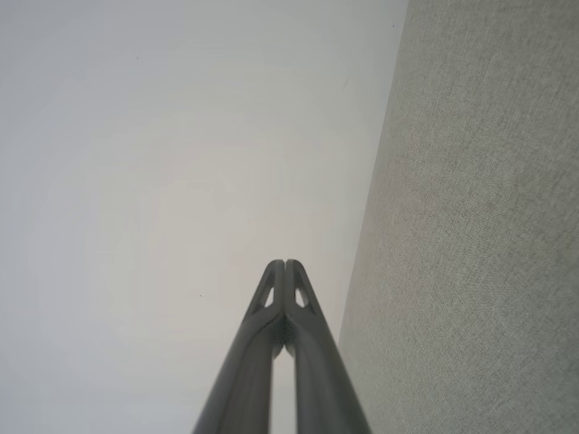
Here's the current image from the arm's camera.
The estimated depth of pixel (x=464, y=361) from the camera is 190 millimeters.
Pixel (x=535, y=333) has a depth from the camera of 140 millimeters.
Pixel (x=470, y=18) is at a depth of 185 millimeters.
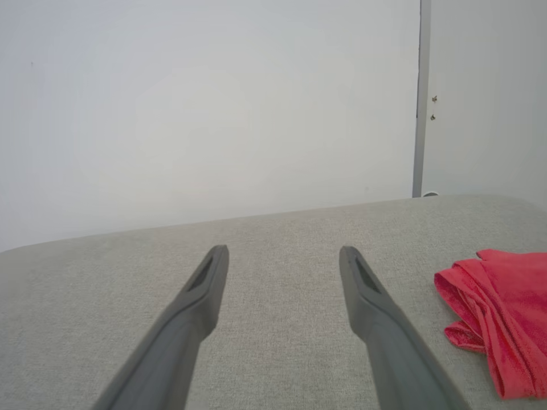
The estimated depth of pixel (x=52, y=128) from the camera is 632 millimeters.
Pixel (x=293, y=180) has a depth from the camera of 653 millimeters.
Pixel (x=273, y=367) is at a depth of 226 millimeters.
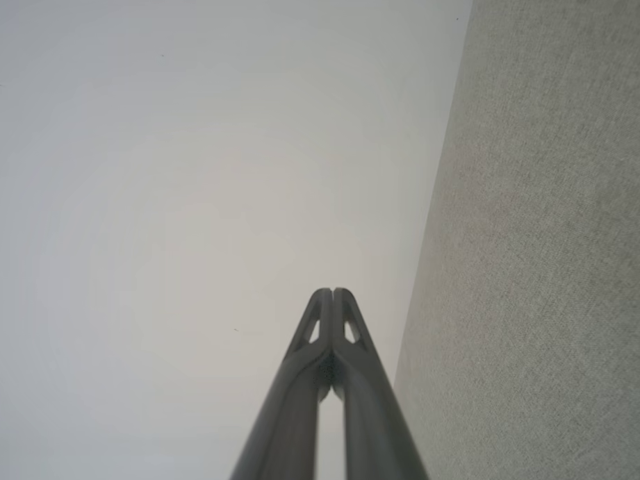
The estimated depth of pixel (x=595, y=374) from the camera is 146 millimeters.
Pixel (x=482, y=296) has a depth from the camera of 248 millimeters.
Pixel (x=476, y=275) is at a depth of 258 millimeters.
